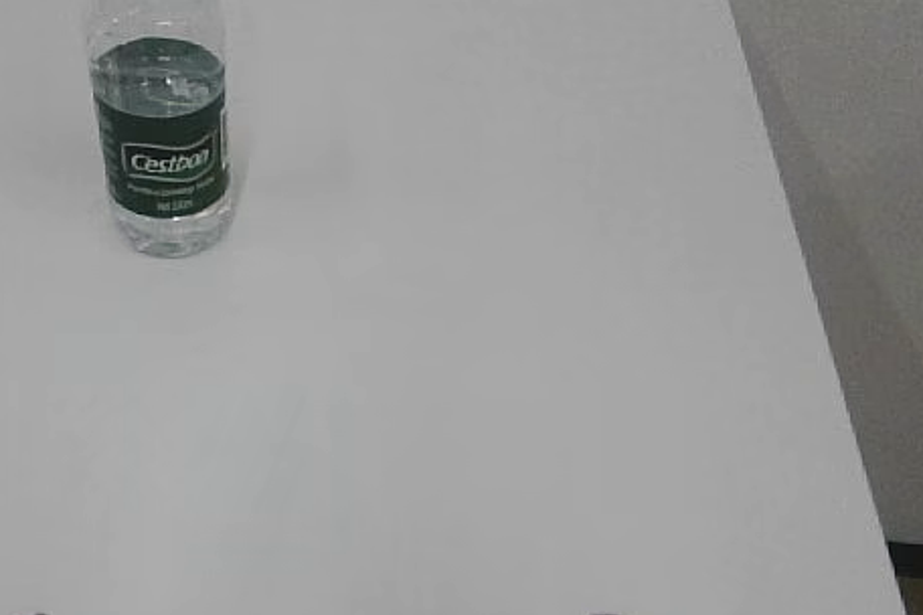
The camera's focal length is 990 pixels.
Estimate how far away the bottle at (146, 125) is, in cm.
45.3
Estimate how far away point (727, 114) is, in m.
0.582
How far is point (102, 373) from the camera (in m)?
0.460
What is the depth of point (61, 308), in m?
0.486
